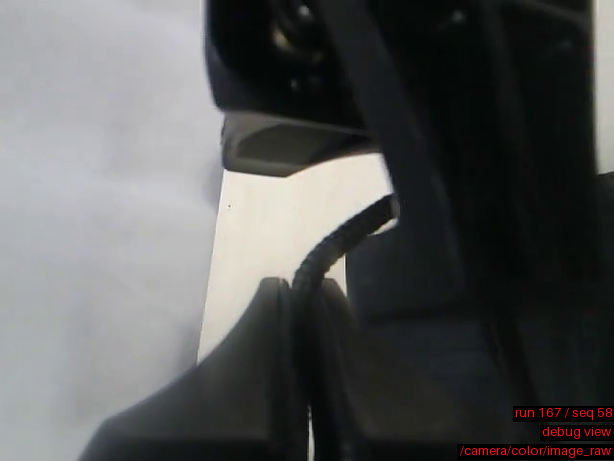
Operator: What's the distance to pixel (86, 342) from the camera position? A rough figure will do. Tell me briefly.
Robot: Close to 40 centimetres.
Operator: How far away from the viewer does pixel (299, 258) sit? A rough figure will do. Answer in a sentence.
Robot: Pixel (299, 258) sits about 39 centimetres away.
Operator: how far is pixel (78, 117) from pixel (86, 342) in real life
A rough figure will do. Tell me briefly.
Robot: Looks like 19 centimetres.
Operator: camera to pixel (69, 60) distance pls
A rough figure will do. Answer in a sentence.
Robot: It's roughly 41 centimetres from the lens.
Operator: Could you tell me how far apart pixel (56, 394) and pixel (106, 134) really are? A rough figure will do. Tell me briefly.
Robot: About 22 centimetres.
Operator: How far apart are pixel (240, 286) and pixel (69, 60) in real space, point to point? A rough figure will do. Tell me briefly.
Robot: Around 25 centimetres.
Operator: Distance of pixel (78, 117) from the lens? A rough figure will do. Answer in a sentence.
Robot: The depth is 41 centimetres.
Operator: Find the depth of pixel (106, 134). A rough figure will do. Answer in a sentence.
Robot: It's roughly 43 centimetres from the lens.
